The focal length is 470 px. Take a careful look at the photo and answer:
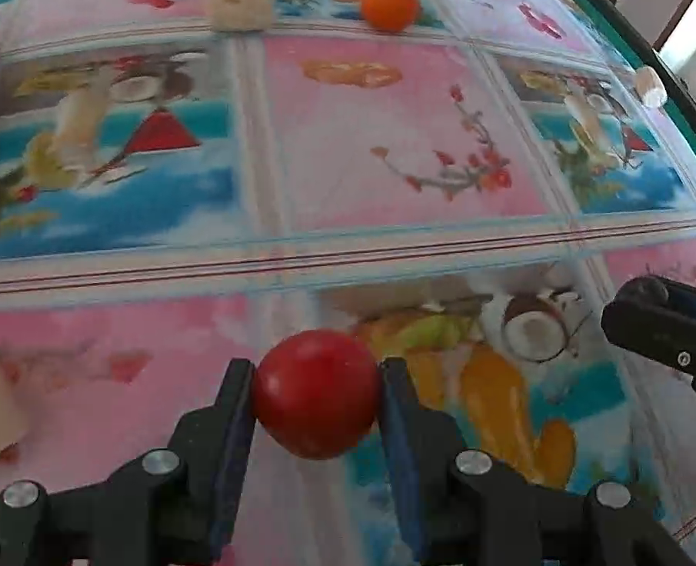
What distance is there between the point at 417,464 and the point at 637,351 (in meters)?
0.115

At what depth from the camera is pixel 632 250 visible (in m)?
0.212

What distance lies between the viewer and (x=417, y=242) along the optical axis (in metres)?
0.183

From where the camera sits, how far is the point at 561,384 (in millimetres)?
167

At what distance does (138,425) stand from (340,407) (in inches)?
2.67

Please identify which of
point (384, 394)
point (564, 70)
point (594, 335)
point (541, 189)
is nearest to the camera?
point (384, 394)

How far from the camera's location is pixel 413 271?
0.176 meters

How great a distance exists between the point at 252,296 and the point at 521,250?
0.114 m

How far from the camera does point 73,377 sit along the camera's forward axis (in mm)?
130

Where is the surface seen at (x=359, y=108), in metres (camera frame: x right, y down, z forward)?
(0.006, -0.081, 0.211)

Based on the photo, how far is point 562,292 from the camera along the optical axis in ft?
0.618

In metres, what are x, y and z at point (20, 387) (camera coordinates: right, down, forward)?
(-0.104, 0.036, 0.123)

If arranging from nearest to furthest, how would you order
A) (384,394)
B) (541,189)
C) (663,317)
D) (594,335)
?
(384,394) < (663,317) < (594,335) < (541,189)

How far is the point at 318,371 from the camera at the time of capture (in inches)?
4.11

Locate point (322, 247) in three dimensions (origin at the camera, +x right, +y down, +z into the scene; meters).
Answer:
(-0.009, -0.013, 0.172)

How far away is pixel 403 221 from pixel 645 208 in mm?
158

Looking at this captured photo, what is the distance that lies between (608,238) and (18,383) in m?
0.258

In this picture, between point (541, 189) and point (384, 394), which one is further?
point (541, 189)

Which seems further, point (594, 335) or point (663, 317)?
point (594, 335)

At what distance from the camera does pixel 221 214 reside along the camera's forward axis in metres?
0.169

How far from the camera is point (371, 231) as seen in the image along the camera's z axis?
7.11 inches

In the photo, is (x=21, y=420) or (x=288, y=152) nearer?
(x=21, y=420)

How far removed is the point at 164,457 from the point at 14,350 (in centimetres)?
9.3
